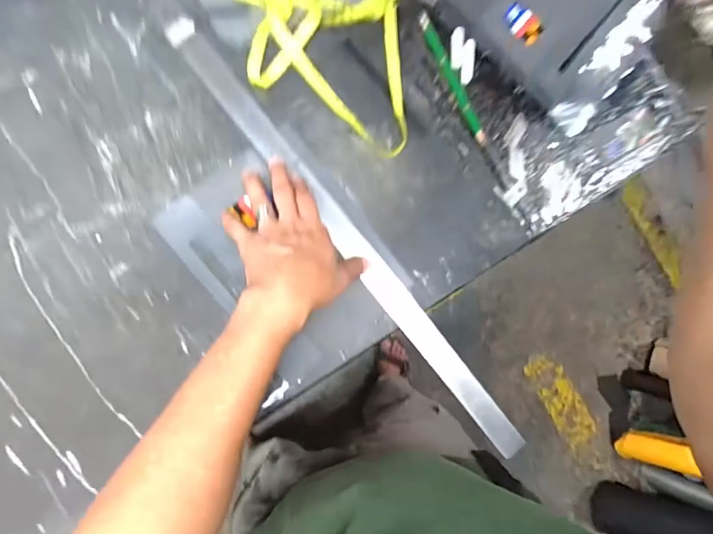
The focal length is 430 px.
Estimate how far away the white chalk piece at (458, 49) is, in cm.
51.2
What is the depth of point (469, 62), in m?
0.506
